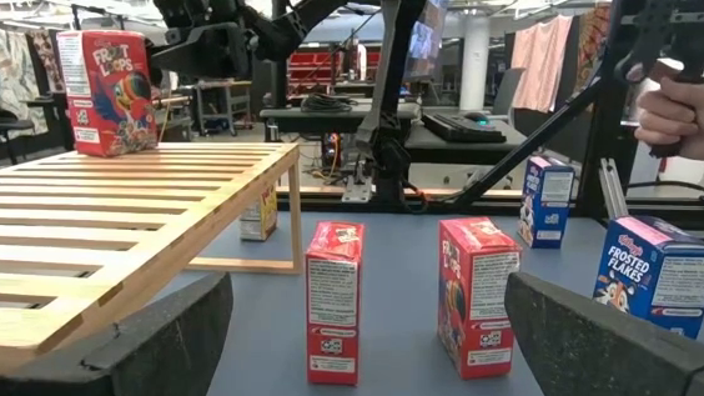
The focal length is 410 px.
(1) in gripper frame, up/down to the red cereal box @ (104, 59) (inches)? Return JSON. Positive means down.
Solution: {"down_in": -2.7}
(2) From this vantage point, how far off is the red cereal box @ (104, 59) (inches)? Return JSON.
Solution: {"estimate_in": 15.4}
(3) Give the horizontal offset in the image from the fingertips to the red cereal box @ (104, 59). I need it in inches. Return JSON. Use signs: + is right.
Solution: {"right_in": -9.3}
